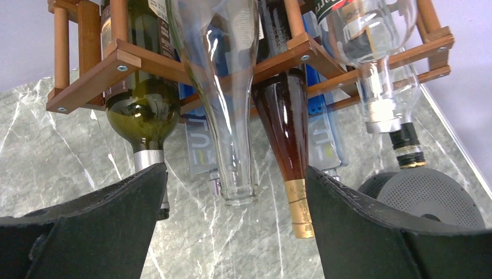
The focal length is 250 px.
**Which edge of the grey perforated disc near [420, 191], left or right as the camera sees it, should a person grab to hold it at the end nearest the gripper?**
Left.

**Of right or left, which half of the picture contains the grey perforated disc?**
Right.

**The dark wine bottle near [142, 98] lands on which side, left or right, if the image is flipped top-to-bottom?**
Left.

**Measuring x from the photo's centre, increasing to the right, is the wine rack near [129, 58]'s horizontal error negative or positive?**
Negative.

